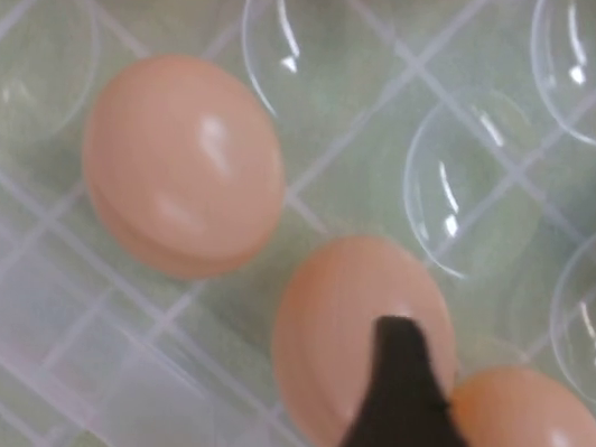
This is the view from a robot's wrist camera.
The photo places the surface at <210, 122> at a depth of 138 mm.
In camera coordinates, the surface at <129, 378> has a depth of 179 mm.
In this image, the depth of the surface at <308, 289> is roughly 155 mm.
